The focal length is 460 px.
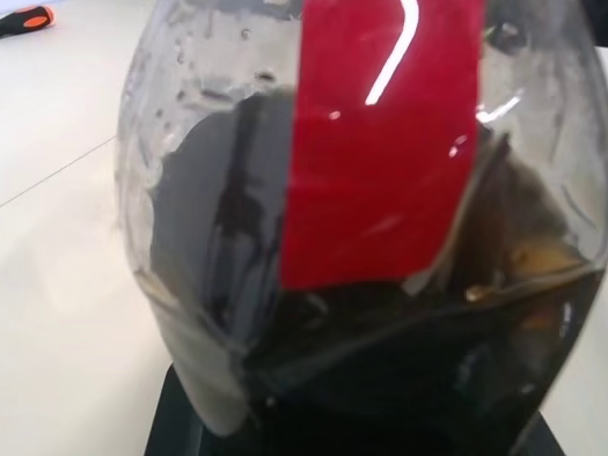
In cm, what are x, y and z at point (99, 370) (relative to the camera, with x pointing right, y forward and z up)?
(-8.0, 17.3, -5.6)

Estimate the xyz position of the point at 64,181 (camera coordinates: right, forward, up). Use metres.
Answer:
(-0.153, 0.283, 0.030)

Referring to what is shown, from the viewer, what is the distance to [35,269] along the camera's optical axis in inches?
8.54

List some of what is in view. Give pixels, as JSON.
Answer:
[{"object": "drink", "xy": [396, 399]}]

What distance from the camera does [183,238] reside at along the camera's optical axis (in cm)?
12.6

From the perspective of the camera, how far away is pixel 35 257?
0.224 meters

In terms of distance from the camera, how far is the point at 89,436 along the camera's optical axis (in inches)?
5.98

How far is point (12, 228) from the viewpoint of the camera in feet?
0.793

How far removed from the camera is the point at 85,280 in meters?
0.212

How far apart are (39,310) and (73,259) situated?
0.035m

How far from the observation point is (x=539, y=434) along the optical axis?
67mm

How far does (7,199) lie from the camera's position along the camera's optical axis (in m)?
0.264
